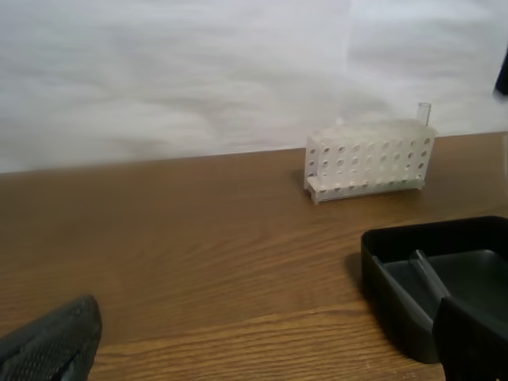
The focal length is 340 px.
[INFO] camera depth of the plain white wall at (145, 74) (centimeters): 55.0
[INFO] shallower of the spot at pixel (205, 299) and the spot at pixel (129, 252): spot at pixel (205, 299)
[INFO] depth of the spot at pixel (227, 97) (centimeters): 58.9
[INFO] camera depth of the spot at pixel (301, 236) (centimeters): 41.9
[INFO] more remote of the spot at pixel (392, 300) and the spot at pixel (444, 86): spot at pixel (444, 86)
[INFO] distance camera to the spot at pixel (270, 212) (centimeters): 46.9
